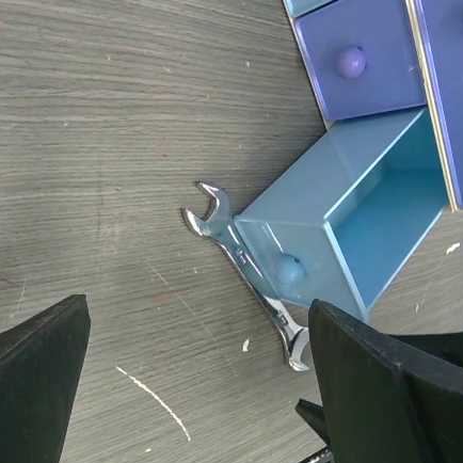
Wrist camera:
How far left or right of the fingertips is the blue drawer near (314, 228)? Use a full sentence.
For the fingers to line up with the blue drawer near (314, 228), the hand should shift 2.3 in right.

What is the lateral distance, with direction, from the gripper tips to the silver spanner near (219, 228)? Use a full sentence.
The left-right offset of the silver spanner near (219, 228) with respect to the end effector is 0.4 in right.

How far does the silver spanner near (219, 228) lie from the point of view of this shot? Use a full sentence.
The range from the camera to the silver spanner near (219, 228) is 10.5 in.

Is the blue drawer near (314, 228) still farther away than 2 in along the line the tool tip is pointing? True or false?
True.

